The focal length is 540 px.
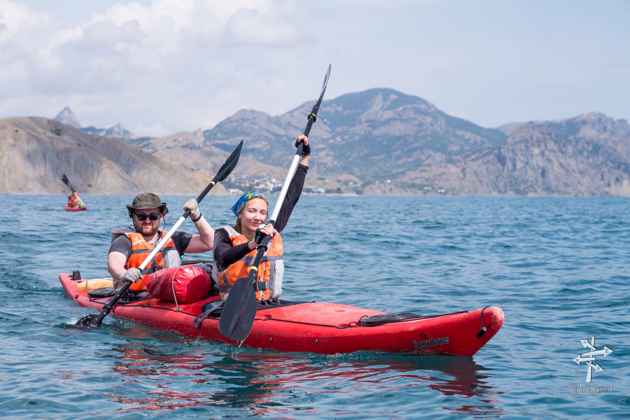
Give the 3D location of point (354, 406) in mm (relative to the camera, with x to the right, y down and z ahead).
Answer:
(304, 1497, 4078)

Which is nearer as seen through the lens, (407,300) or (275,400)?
(275,400)

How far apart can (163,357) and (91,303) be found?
296 centimetres

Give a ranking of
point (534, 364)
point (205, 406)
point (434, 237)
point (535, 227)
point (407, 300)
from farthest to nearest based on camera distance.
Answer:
point (535, 227), point (434, 237), point (407, 300), point (534, 364), point (205, 406)

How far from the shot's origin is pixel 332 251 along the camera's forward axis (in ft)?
49.7

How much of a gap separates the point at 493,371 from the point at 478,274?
251 inches

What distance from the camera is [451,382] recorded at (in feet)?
15.1

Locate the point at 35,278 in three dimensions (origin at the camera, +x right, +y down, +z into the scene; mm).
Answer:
(-5348, 1304, 10234)

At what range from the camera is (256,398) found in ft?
14.0

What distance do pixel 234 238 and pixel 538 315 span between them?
15.0 ft

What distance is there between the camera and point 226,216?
33250 mm

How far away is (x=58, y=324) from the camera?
695cm

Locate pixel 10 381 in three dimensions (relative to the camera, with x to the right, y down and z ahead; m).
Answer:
(-2.60, 1.46, 4.56)

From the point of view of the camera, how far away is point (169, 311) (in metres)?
6.55

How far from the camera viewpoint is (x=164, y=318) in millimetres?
6516

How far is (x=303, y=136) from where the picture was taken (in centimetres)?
634

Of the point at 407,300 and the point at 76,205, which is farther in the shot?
the point at 76,205

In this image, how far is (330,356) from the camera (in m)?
5.35

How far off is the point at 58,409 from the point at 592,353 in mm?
5084

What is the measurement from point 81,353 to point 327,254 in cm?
915

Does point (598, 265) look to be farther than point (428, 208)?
No

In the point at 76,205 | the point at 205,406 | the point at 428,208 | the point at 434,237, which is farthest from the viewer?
the point at 428,208

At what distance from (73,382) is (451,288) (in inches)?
264
